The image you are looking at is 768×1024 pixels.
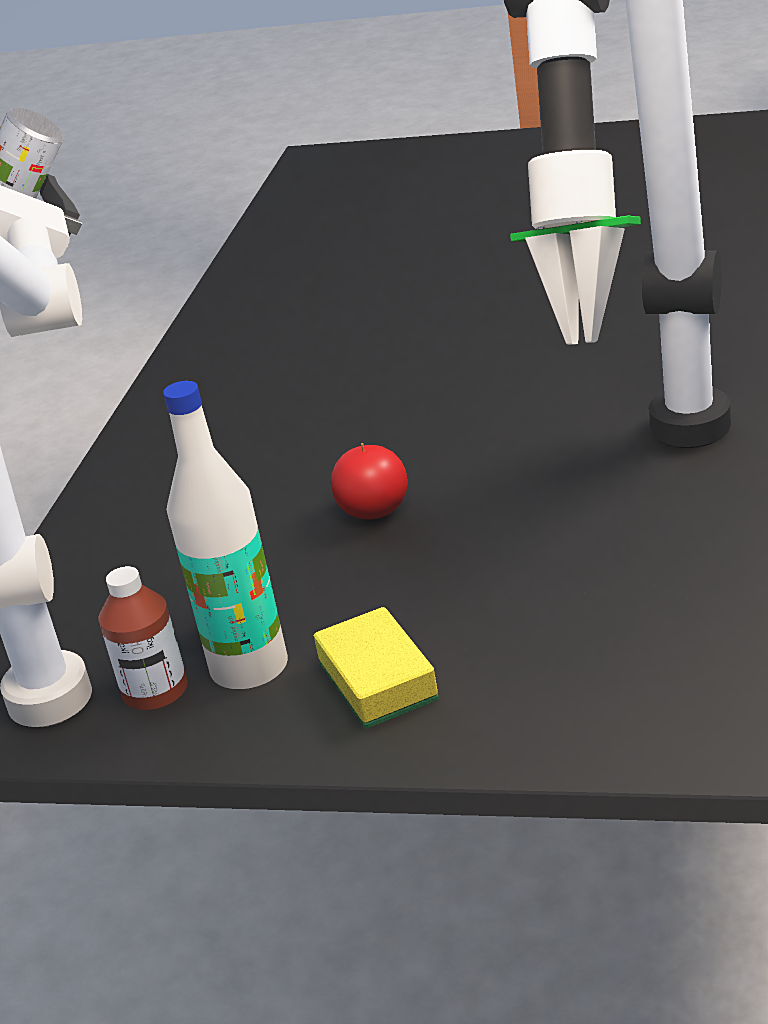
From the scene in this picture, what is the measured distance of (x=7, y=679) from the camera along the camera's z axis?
60.39 inches

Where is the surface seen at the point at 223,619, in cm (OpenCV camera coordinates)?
(-14.6, 9.8, 148.1)

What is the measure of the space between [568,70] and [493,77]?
3.970m

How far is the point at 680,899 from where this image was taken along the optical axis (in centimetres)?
213.8

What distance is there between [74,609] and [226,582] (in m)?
0.286

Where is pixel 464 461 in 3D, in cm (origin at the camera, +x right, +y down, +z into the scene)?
(9.0, -5.6, 180.9)

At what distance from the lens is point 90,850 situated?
238.9 cm

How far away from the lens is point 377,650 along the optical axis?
4.861 feet

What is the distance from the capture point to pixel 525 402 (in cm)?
190.0

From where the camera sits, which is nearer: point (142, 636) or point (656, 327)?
point (142, 636)

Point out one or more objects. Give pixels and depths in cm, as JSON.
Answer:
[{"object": "can", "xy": [27, 150], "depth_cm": 176.0}, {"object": "bottle", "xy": [141, 642], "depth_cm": 147.9}]

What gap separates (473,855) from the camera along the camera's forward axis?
2.263 meters

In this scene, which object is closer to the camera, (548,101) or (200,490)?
(548,101)

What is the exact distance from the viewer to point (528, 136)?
8.630ft

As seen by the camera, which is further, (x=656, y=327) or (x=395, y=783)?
(x=656, y=327)

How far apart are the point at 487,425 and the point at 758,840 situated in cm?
75.0

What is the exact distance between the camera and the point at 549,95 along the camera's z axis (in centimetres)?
123.9

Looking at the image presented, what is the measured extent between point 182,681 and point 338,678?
0.515 feet
